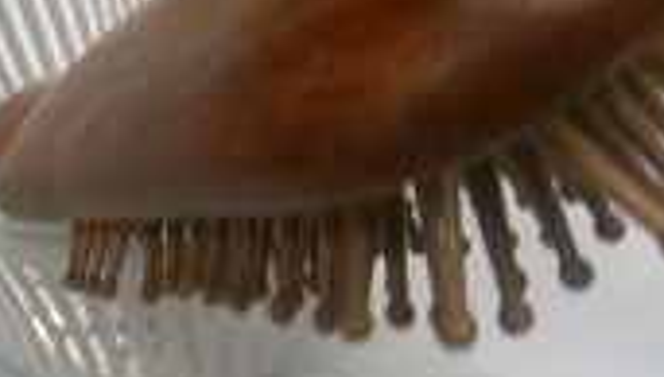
[request] camera to pixel (312, 363) distance pls
(in cm) Round it. Leave out the unit.
[reply] 23
[request] Say how far pixel (262, 188) is from pixel (312, 363). (in cm) Round it. Leave out the unit.
[reply] 17
[request] From the camera, how far is pixel (196, 200)? (in cm) Round it. Leave out the unit.
[reply] 7
[request] closer one? pixel (192, 367) / pixel (262, 188)
[reply] pixel (262, 188)
[request] How far from the camera would you say pixel (561, 289) is? (in cm) Round it. Leave out the unit.
[reply] 25
[request] When you look at this photo, can you tell me which of the two, pixel (36, 246) or pixel (79, 118), is positioned farther away from the camera that took it?
[reply] pixel (36, 246)
